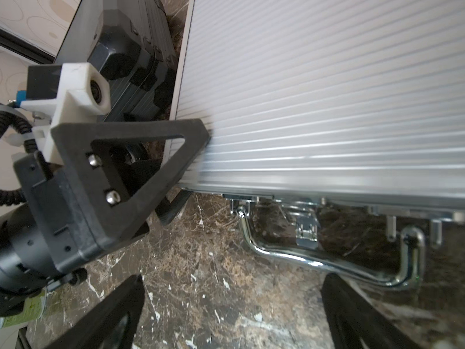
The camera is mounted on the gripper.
How far is the ribbed silver case seen at (349, 99) from my fingertips in centimetres?
9.5

From the wrist cam's point of view, where is the dark grey case seen at (118, 37) relative to the gripper's aim, horizontally and vertically in centimetres? Positive means right and down.
[-11.9, -11.5]

how much left or right till im lined up with the chrome handle seen at (310, 258)
Give it in centimetres. Use signs: + is right.
5.2

remaining fingertip advance to the dark grey case seen at (118, 37) in centimetres?
17.4

